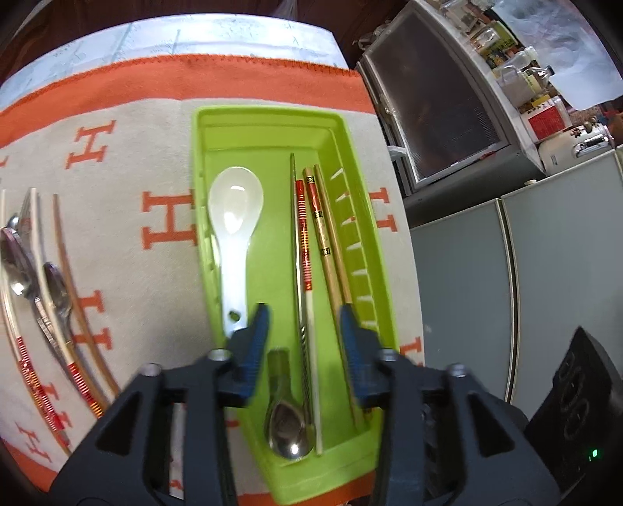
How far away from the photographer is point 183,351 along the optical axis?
0.136 m

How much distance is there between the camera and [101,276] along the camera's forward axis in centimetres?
12.2

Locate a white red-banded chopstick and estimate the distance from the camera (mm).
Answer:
(304,234), 177 mm

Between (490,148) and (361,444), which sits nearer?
(361,444)

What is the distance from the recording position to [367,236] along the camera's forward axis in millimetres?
162

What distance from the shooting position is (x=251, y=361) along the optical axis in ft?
0.241

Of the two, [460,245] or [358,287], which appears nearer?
[358,287]

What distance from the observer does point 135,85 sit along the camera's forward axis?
149 mm

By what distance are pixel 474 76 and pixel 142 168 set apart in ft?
2.000

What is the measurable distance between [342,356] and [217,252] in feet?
0.403

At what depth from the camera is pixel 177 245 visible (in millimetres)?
149

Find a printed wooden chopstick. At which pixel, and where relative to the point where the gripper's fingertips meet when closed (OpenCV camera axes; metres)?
(319,218), offset (0.011, -0.055, 0.054)

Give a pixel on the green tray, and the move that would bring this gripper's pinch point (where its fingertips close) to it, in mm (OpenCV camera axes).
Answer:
(273, 117), offset (-23, -127, 25)

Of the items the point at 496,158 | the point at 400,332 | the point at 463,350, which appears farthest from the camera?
the point at 463,350

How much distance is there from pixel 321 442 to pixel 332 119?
0.863 feet

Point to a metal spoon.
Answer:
(290,428)

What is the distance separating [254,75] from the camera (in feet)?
0.653

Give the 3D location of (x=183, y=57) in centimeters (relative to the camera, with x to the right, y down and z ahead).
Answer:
(-13.0, -20.1, 17.3)

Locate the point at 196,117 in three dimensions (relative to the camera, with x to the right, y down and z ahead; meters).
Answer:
(-0.069, -0.080, 0.125)

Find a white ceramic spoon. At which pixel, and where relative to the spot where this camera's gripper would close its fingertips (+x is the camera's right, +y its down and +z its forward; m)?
(234, 218), offset (-0.047, -0.052, 0.024)

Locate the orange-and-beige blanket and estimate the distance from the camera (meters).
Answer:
(117, 164), 0.138 meters

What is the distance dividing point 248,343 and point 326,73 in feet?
0.933

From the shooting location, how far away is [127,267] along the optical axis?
132 mm
